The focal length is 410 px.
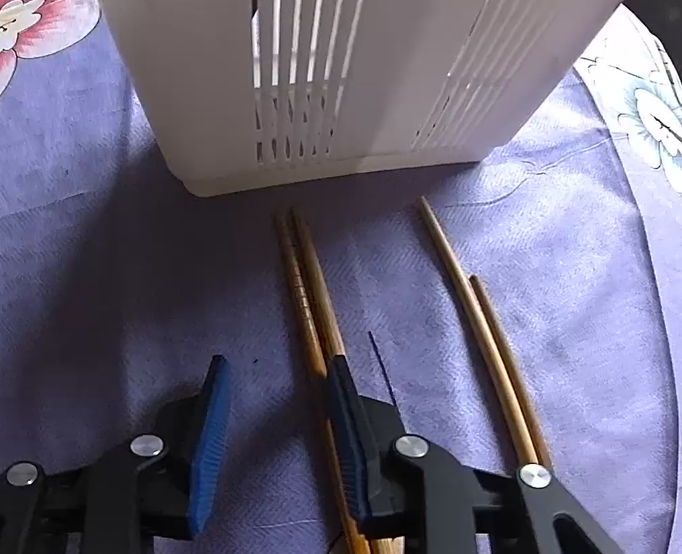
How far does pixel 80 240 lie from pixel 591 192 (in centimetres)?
23.5

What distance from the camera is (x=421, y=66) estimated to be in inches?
3.87

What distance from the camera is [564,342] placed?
15.4 cm

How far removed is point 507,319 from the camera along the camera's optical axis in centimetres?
15.3

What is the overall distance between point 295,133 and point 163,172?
6.2 centimetres

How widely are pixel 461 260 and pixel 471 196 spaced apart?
0.097ft

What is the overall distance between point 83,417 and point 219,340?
5.7cm

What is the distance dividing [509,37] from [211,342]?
0.130 m

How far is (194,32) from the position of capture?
70 mm

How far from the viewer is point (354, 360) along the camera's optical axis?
0.456 ft

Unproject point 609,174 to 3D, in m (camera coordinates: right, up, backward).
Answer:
(0.151, 0.054, -0.188)

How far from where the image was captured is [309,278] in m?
0.143

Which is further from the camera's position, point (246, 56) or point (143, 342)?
point (143, 342)

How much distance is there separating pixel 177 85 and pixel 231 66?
0.014m

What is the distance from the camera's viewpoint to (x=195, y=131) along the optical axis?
0.344ft

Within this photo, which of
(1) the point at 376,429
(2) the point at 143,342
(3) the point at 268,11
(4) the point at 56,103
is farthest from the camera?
(4) the point at 56,103

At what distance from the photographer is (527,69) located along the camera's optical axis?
0.349 ft

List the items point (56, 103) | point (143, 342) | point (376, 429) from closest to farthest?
point (376, 429), point (143, 342), point (56, 103)

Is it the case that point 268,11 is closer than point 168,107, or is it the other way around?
point 268,11

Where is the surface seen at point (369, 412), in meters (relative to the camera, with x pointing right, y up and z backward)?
(0.008, -0.033, -0.096)

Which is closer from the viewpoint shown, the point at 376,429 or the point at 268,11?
the point at 268,11

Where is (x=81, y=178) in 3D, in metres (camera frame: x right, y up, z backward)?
(-0.104, 0.040, -0.140)

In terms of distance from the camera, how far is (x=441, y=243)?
0.505ft
